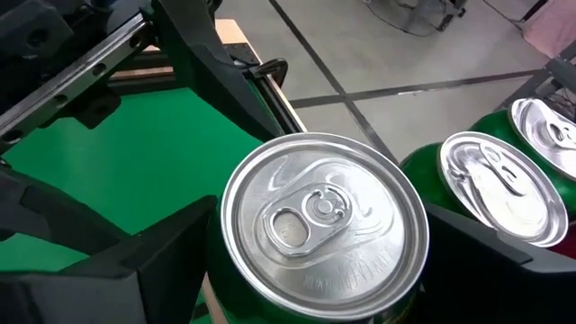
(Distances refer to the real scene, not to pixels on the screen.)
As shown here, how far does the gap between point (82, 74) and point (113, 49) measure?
0.055ft

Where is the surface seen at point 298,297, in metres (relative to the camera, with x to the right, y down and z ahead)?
(0.003, 0.033, 0.071)

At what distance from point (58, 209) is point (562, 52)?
9.263 feet

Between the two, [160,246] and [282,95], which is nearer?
[160,246]

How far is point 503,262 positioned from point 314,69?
80.92 inches

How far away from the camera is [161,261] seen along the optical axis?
0.07 metres

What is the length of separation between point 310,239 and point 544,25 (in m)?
4.59

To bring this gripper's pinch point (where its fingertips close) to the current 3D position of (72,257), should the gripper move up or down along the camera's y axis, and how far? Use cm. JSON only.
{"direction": "down", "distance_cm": 8.1}

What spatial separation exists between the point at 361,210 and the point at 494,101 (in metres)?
2.97

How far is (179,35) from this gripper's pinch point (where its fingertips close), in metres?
0.09

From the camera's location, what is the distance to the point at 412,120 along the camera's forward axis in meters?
1.97

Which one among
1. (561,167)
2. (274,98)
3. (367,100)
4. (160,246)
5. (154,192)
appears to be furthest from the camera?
(367,100)

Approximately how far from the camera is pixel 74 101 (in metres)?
0.13

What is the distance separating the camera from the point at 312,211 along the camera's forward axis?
0.265 feet

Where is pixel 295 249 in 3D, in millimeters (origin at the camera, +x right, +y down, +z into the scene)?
(3, 23, 75)

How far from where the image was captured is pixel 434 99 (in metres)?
2.20

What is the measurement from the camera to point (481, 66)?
276.5cm

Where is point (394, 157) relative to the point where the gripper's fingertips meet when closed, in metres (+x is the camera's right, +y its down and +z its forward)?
(0.629, -0.034, 1.606)

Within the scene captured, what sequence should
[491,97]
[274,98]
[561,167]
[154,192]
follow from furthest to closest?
[491,97] > [274,98] > [154,192] > [561,167]

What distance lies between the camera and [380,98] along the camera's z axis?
79.60 inches

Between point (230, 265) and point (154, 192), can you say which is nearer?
point (230, 265)

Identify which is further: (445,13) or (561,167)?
(445,13)

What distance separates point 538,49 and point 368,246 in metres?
4.62

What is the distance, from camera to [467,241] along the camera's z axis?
71mm

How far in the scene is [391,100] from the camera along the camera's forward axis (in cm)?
204.0

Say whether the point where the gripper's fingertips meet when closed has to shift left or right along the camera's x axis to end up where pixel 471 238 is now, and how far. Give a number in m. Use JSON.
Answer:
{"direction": "right", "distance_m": 0.034}

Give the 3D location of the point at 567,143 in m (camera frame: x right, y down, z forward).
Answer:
(0.139, -0.008, 0.142)
